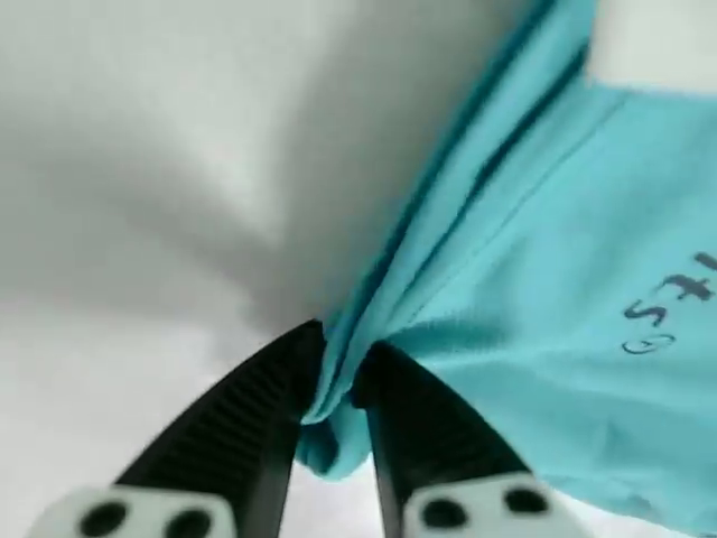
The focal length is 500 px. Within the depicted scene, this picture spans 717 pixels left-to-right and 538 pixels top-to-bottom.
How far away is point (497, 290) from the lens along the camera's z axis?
4.84 inches

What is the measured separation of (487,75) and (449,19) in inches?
0.50

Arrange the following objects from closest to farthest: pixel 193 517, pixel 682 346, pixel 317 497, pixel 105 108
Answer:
pixel 193 517
pixel 105 108
pixel 682 346
pixel 317 497

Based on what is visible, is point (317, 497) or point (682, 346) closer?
point (682, 346)

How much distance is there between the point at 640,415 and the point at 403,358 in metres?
0.10

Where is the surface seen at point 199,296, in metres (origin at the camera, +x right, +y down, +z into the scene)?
(-0.039, 0.007, 0.126)

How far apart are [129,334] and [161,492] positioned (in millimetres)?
67

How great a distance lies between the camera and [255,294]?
0.414ft

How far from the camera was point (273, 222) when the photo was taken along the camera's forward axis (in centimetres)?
11.0

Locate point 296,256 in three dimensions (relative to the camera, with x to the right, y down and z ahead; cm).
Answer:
(-1.5, -0.3, 11.9)

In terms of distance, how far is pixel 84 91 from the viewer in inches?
3.68

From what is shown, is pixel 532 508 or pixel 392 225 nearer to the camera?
pixel 532 508

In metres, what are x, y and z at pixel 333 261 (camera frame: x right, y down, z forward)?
(-0.006, -0.002, 0.121)

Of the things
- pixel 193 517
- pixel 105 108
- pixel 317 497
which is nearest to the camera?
pixel 193 517

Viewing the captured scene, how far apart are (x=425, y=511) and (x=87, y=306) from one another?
9.7 centimetres

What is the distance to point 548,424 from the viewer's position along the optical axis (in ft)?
0.53

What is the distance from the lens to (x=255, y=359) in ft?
0.37

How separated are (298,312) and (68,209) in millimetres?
57

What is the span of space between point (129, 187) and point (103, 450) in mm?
104

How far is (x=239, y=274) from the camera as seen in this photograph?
12.2cm

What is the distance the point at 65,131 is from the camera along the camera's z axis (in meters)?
0.10

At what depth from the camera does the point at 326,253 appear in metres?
0.12

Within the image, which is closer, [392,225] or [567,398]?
[392,225]
